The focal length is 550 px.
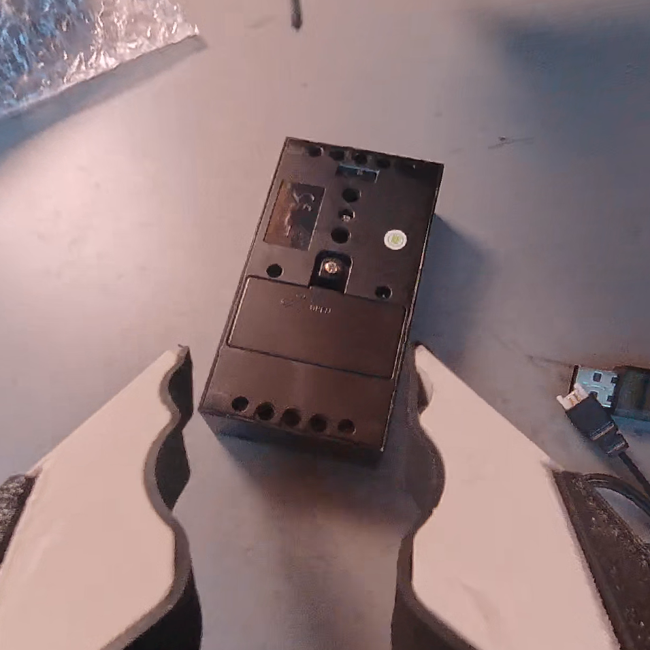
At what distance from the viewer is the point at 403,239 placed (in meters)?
0.18

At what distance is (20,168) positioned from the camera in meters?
0.23

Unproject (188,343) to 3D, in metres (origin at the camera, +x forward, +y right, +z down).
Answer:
(0.194, -0.048, 0.008)

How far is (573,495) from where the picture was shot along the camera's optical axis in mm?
86

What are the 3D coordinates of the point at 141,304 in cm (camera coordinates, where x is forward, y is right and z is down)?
(20.1, -6.7, -0.5)

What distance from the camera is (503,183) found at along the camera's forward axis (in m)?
0.23

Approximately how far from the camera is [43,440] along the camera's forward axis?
178mm

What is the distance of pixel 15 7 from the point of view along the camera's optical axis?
0.758 feet

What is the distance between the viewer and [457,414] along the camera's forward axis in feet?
0.35

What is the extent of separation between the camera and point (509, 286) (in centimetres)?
20.4

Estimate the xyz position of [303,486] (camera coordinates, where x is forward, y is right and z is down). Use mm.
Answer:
(170, -7, 53)

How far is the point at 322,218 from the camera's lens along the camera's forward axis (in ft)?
0.60
